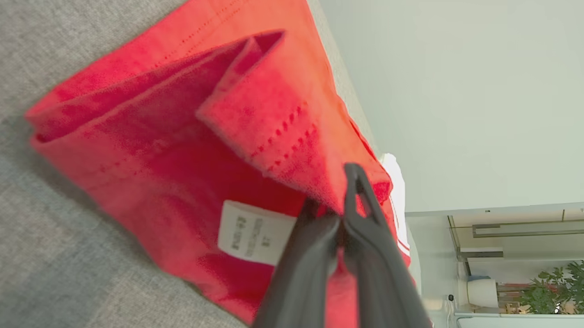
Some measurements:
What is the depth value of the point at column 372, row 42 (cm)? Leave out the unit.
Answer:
63.4
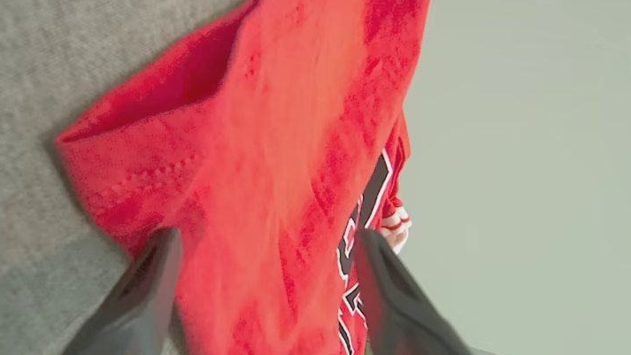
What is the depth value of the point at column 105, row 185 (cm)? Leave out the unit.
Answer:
8.3
